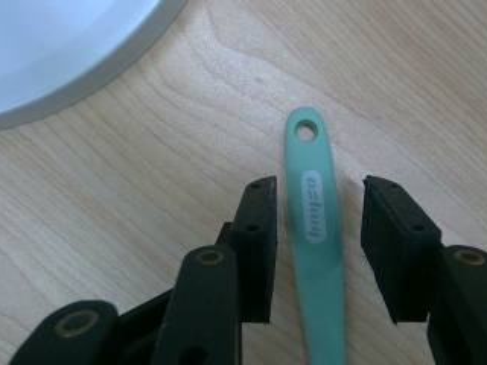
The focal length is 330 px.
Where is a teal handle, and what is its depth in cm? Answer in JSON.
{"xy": [312, 198], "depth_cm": 11.2}
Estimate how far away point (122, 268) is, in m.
0.12
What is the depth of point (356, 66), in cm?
12.1
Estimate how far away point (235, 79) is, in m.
0.12
